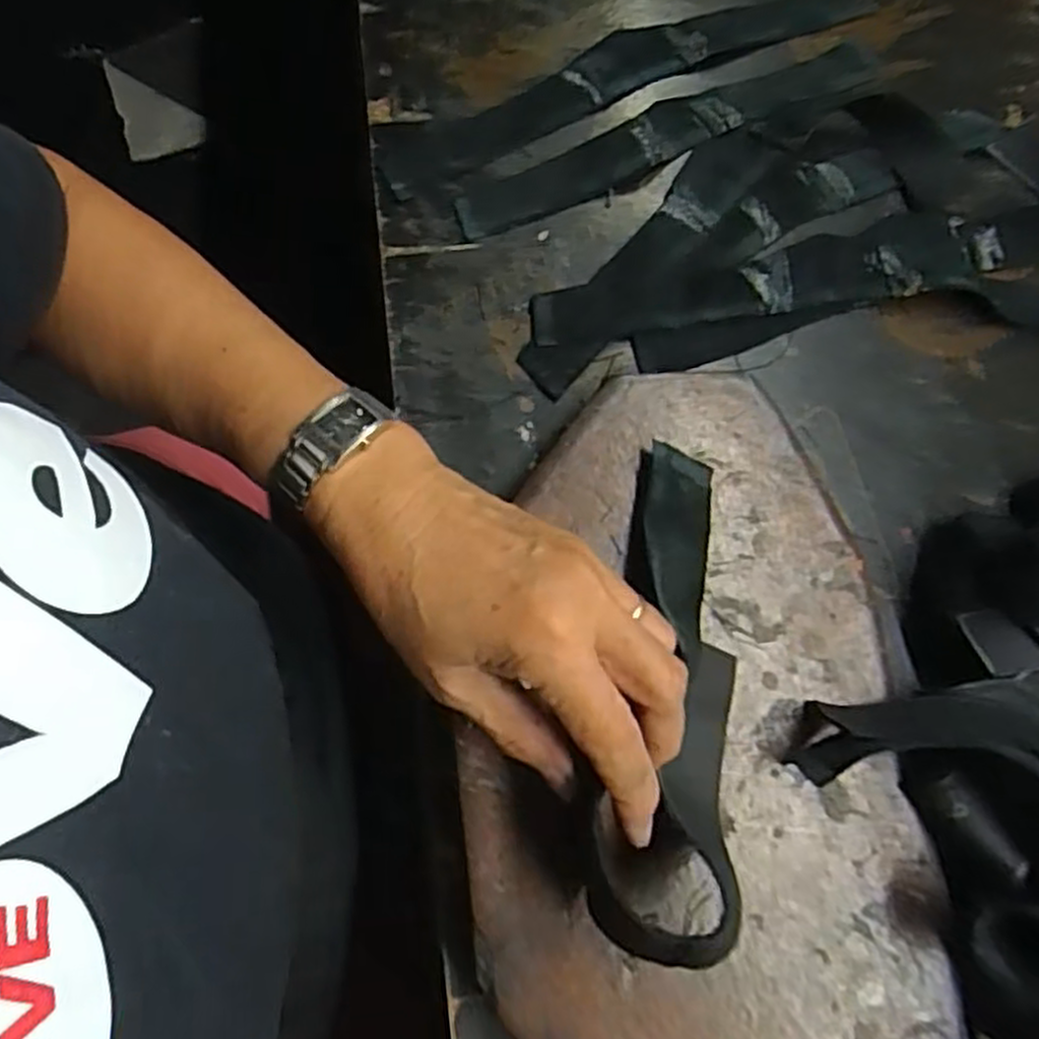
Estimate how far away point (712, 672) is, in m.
0.279
